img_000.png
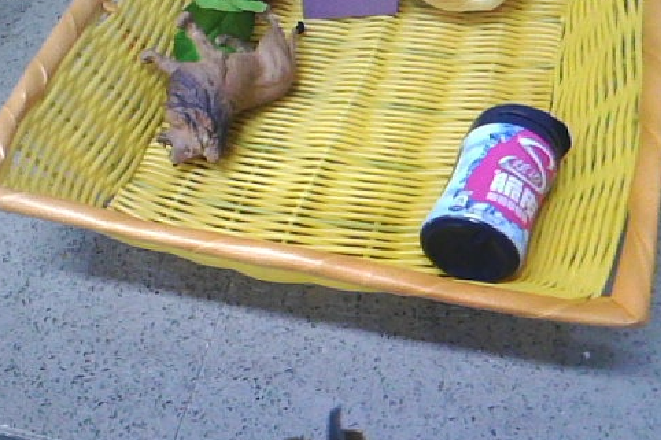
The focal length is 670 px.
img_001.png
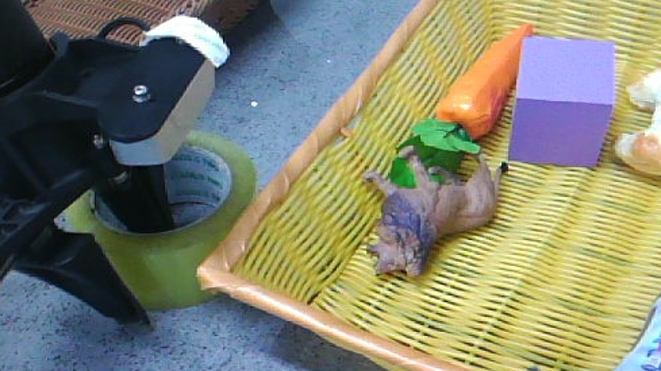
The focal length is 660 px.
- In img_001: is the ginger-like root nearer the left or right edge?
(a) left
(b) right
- (b)
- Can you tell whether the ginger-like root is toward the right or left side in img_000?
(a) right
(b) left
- (b)
